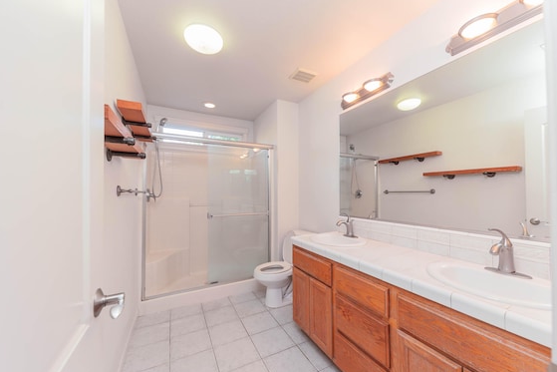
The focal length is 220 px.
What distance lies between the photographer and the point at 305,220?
270cm

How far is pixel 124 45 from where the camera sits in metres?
1.67

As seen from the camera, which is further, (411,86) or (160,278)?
(160,278)

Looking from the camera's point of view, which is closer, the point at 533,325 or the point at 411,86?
the point at 533,325

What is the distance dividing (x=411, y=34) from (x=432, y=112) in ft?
1.97

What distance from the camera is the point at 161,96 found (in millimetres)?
2747

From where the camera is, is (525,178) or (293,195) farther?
(293,195)

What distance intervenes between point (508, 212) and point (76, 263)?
1.75m

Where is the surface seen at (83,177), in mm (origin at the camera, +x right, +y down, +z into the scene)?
(-476, -21, 572)

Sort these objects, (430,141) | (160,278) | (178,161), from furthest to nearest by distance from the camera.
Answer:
(178,161) > (160,278) > (430,141)

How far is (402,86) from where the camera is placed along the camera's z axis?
1.58m

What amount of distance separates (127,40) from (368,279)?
239 cm

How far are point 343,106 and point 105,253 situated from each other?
2.12m

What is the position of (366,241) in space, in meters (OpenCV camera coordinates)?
(0.71, 0.45, 1.69)

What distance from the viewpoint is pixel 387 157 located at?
1714 millimetres

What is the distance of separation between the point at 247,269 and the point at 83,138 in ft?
8.40

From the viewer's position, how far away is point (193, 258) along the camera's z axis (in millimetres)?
3110

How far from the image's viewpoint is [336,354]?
1390 millimetres

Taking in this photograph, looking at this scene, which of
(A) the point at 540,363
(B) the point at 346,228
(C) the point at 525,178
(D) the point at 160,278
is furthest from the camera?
(D) the point at 160,278

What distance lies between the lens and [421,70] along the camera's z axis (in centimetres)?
145

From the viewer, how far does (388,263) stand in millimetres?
1168

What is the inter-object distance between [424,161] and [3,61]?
1.80 meters

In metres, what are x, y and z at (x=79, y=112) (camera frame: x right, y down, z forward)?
(-0.46, -0.17, 0.55)
